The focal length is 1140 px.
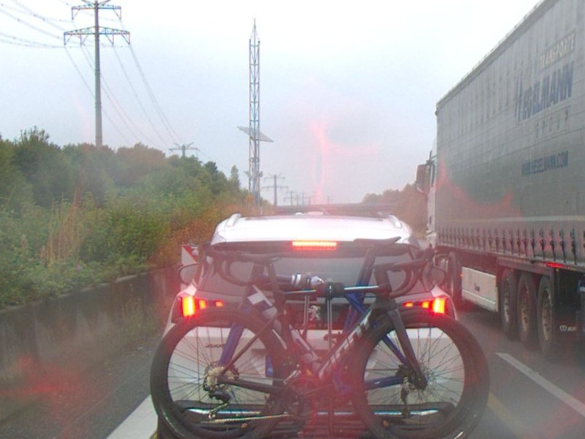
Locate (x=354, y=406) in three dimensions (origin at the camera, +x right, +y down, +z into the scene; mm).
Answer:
(303, 866, 5570)

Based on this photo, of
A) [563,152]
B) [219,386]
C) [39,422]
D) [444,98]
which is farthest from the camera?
[444,98]

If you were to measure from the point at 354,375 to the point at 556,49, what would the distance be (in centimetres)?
768

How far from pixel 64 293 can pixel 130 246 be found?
20.0 feet

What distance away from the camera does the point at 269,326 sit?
5.59 metres

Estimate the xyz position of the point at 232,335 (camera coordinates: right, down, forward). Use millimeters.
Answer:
(-318, 587, 6133)

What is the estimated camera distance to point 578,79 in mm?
11619

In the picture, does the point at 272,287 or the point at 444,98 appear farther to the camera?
the point at 444,98

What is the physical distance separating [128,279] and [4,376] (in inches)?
247

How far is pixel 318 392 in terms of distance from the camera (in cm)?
547

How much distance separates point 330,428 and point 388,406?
1.06ft

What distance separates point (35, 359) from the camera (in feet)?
33.3

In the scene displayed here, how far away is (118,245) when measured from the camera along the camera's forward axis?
17284 millimetres

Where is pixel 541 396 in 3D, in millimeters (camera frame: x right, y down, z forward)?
(2250, 1521, 10260)

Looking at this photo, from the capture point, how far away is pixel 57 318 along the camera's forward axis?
36.1 feet

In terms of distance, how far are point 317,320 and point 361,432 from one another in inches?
29.9

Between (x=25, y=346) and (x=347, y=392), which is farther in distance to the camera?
(x=25, y=346)

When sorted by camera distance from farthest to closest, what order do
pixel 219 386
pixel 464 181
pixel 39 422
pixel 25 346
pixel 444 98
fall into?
pixel 444 98 → pixel 464 181 → pixel 25 346 → pixel 39 422 → pixel 219 386

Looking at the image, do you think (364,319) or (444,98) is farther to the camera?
(444,98)

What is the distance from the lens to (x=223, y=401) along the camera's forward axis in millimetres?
6051

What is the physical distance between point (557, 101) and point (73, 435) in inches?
262

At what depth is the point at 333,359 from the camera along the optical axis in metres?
6.22

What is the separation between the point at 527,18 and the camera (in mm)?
14271
